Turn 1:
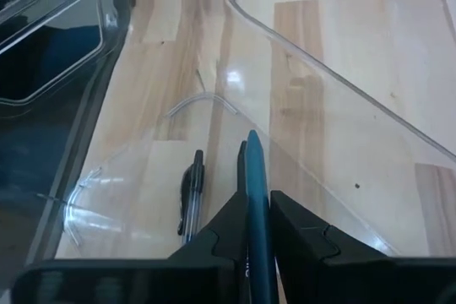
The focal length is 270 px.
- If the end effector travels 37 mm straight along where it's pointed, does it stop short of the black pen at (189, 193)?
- yep
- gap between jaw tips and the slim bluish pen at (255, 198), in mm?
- 7 mm
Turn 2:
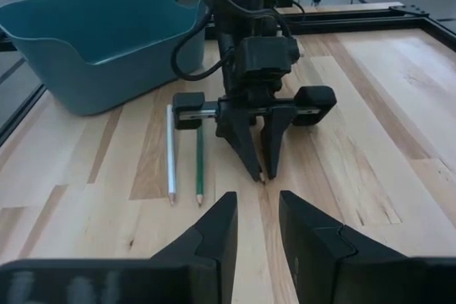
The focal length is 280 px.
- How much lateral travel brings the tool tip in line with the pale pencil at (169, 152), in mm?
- left: 87 mm
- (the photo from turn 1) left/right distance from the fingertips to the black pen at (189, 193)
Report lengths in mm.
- left: 39 mm
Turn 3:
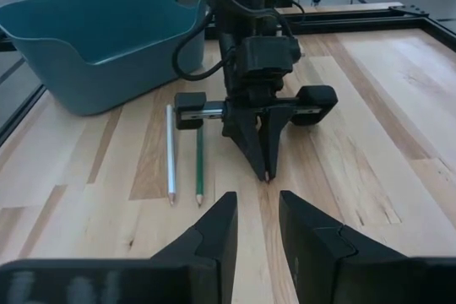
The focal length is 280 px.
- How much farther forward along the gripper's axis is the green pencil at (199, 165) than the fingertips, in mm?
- 193 mm
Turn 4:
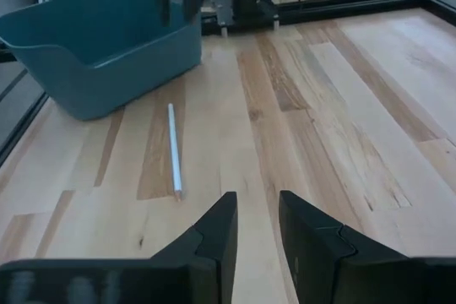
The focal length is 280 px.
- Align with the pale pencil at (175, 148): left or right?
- left
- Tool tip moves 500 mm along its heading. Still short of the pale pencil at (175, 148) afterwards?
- nope
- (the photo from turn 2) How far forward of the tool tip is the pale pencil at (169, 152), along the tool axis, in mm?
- 213 mm
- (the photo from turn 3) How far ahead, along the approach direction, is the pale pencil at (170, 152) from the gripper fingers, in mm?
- 213 mm
